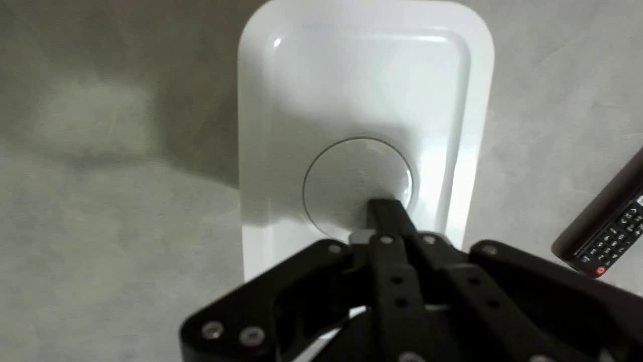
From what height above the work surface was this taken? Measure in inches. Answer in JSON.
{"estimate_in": 12.3}
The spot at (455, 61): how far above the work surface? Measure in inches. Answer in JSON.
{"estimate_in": 6.2}
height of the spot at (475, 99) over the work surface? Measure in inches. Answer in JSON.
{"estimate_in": 6.2}
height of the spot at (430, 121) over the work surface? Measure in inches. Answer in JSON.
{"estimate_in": 6.1}
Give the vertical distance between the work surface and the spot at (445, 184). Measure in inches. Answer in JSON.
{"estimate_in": 6.2}
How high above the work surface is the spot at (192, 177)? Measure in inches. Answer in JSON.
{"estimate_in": 0.0}
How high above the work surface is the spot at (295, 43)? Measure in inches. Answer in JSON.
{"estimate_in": 5.9}
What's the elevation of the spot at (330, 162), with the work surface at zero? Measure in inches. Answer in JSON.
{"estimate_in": 6.0}
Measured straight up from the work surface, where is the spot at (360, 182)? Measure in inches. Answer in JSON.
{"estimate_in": 6.1}
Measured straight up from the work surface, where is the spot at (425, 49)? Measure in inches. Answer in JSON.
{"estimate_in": 6.1}
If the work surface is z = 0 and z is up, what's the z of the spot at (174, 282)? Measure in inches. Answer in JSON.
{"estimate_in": 0.0}
